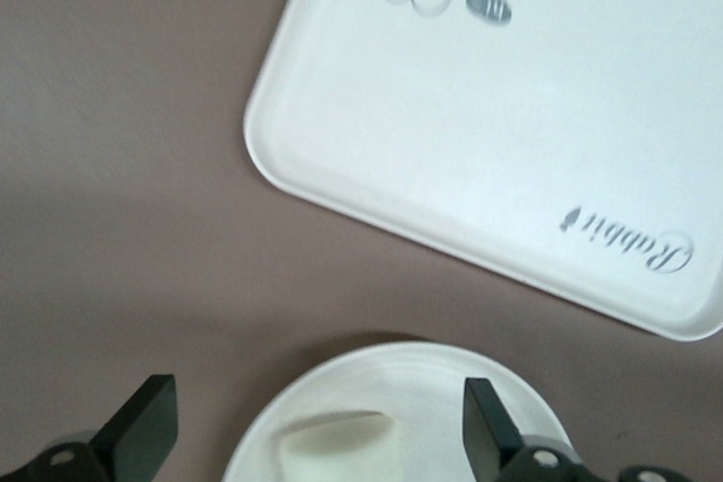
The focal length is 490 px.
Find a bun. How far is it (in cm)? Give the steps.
Pixel: (335, 458)
Edges: (281, 473), (402, 455)
Apparent size = √((402 − 281)² + (473 − 455)²) = 122 px
Physical size ≈ 6.3 cm
Depth = focal length × physical size ÷ apparent size = 490 × 6.3 ÷ 122 = 25.3 cm
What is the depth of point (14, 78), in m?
0.246
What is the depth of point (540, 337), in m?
0.278
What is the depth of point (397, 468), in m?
0.252
